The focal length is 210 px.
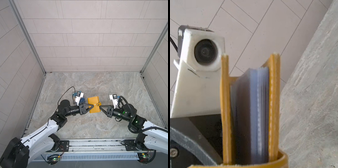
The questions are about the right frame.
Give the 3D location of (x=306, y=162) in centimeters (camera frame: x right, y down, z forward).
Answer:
(11.1, 15.8, 42.3)

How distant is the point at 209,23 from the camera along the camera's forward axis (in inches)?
27.74

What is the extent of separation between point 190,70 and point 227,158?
12.2 cm

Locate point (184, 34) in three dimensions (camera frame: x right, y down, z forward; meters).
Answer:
(-0.061, -0.039, 0.192)

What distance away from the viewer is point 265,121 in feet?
0.271

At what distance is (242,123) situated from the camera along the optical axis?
0.092 m

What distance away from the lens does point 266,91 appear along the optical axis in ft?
0.270

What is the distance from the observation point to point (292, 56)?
2.606 ft

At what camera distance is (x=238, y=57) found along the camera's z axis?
0.738 m

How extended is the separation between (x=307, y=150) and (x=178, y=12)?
53.7 centimetres

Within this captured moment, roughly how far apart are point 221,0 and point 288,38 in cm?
26.2

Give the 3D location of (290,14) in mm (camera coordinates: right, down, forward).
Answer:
(133, -229, 784)

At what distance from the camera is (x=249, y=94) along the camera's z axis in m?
0.086

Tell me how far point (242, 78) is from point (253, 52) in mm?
666

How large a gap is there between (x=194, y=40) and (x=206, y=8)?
549 millimetres

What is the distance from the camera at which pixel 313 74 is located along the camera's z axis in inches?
23.35

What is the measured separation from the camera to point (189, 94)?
199 millimetres

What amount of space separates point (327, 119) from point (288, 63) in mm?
380
